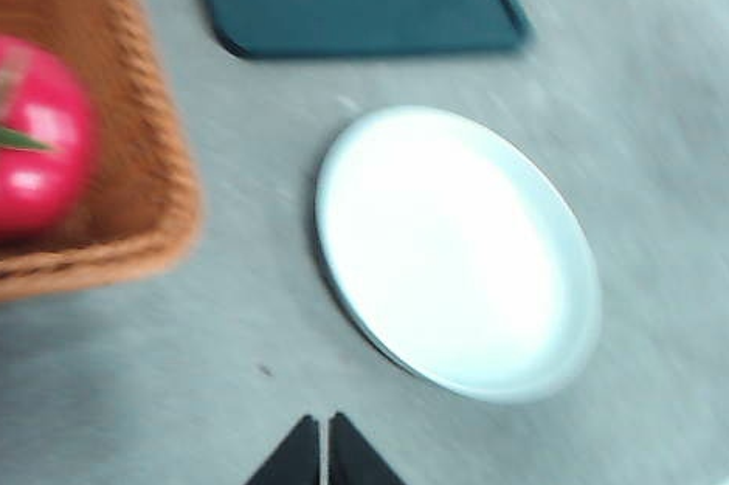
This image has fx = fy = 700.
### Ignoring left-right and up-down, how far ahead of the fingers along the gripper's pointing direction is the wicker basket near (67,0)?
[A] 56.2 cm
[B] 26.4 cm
B

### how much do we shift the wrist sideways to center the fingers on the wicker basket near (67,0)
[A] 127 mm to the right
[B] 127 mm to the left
B

